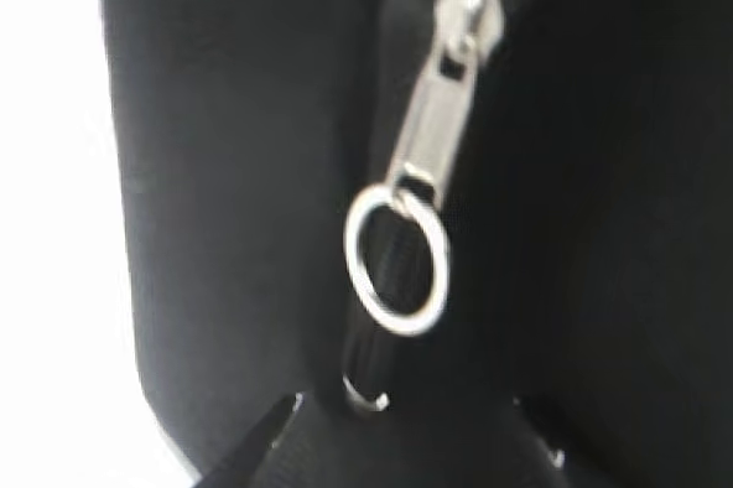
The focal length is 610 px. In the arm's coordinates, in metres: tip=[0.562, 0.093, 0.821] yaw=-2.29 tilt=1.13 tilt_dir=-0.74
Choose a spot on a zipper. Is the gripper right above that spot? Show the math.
Zipper: pixel (431, 131)
Going straight down, the gripper lands at: (406, 451)
Offset right in the picture ≈ 0.000 m
Offset up in the picture ≈ 0.023 m
Picture right, in the arm's axes = (cos(yaw), sin(yaw)) = (cos(-2.29), sin(-2.29)) = (-0.659, -0.752)
Picture up, in the arm's axes = (-sin(yaw), cos(yaw)) = (0.752, -0.659)
Move = offset right × picture right + offset up × picture up = 0.000 × (-0.659, -0.752) + 0.023 × (0.752, -0.659) = (0.017, -0.015) m
New position = tip + move = (0.562, 0.093) + (0.017, -0.015) = (0.579, 0.078) m
Distance to move = √(0.017² + (-0.015)²) = 0.023 m
Lined up (within 0.02 m)? 0.023 ≥ 0.02, so no
